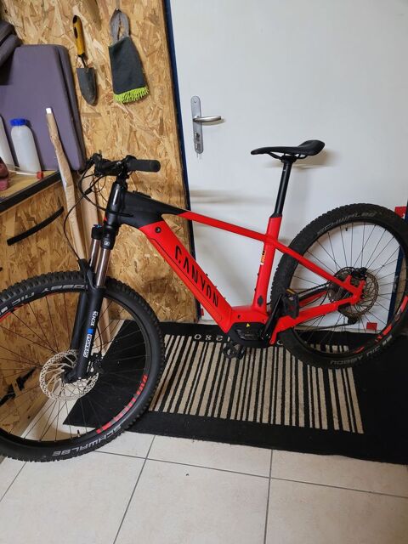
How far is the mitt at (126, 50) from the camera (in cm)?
164.2
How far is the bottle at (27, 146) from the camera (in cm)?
179.7
